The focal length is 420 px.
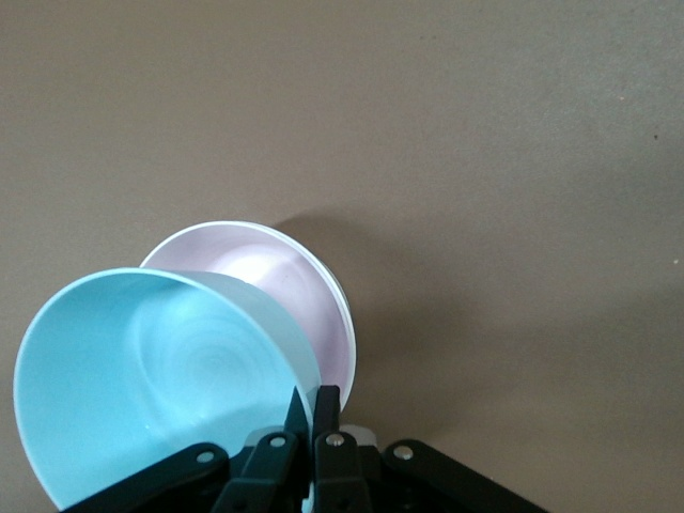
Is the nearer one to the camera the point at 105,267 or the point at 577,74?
the point at 577,74

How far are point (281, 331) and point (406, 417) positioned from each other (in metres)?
0.111

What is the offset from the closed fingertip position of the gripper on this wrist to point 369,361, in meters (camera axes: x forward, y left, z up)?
(0.060, -0.024, 0.004)

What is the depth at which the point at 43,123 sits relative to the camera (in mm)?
266

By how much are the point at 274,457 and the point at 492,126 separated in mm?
175

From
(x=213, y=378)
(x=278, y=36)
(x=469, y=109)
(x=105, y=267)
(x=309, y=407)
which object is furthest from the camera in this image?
(x=105, y=267)

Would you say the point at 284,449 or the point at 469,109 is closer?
the point at 284,449

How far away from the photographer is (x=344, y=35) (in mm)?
217

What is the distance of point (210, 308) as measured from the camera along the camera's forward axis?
0.173 metres

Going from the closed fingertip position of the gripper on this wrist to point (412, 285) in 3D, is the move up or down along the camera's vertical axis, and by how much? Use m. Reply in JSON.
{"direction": "up", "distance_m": 0.045}

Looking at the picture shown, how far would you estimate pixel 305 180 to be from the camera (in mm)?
227

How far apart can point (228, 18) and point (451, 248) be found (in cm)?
17.8

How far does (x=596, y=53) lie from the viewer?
18.9 centimetres

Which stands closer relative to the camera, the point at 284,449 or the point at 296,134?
the point at 284,449

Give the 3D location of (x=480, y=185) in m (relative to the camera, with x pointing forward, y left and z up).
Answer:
(0.205, -0.067, 0.036)

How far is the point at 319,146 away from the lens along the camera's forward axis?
0.224 meters

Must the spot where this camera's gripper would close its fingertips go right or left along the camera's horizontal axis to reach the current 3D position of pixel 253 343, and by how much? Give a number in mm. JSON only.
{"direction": "left", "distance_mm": 28}

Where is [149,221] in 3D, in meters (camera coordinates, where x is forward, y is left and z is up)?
(0.251, 0.119, 0.022)

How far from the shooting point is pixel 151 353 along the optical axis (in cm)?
17.8

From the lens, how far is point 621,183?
0.190 metres

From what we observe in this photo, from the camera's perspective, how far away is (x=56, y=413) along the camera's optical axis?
0.512ft

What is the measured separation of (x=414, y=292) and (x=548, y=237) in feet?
0.231

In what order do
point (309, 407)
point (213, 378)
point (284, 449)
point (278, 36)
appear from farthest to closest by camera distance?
1. point (278, 36)
2. point (213, 378)
3. point (309, 407)
4. point (284, 449)

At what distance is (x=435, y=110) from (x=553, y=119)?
0.055 meters

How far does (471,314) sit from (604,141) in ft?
0.335

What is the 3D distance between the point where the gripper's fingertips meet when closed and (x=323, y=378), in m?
0.059

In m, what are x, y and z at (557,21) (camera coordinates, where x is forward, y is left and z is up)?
(0.192, -0.100, 0.111)
